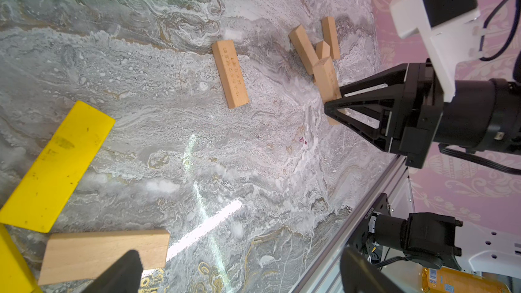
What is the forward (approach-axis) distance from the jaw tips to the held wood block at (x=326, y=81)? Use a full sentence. Projected onto the approach axis, the distance from the fingertips to the held wood block at (x=326, y=81) comes to 182 mm.
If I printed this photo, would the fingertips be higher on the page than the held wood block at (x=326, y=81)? No.
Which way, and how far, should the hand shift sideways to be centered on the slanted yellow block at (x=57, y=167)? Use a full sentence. The lateral offset of the slanted yellow block at (x=57, y=167) from the gripper fingertips is 135 mm left.
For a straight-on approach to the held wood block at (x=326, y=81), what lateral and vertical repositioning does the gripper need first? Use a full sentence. The alignment correction needed for the held wood block at (x=326, y=81) in the gripper's frame is 100 mm right and 37 mm up.
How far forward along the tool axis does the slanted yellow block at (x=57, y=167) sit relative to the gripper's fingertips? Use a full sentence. To be level with the slanted yellow block at (x=57, y=167), the gripper must still advance 65 mm.
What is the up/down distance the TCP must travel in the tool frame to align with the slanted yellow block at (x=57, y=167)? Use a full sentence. The TCP, moving up or down in the tool frame to center on the slanted yellow block at (x=57, y=167), needs to go 3 mm up.
